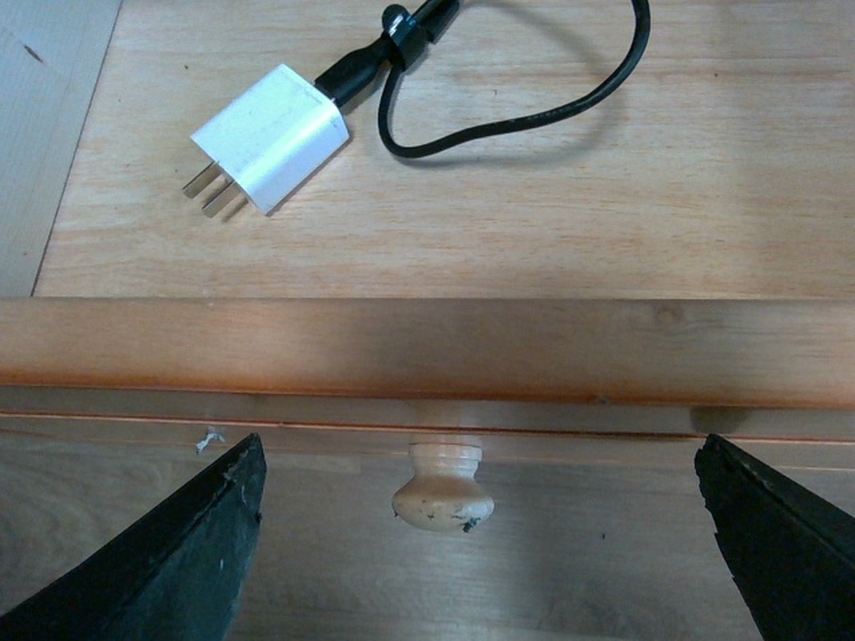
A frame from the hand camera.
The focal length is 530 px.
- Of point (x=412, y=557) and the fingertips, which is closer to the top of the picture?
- The fingertips are closer to the top edge than point (x=412, y=557).
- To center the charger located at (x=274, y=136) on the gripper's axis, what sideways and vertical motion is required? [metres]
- It's 0.064 metres left and 0.033 metres up.
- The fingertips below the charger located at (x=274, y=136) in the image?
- Yes.
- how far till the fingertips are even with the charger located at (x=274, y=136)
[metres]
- 0.124 metres ahead.
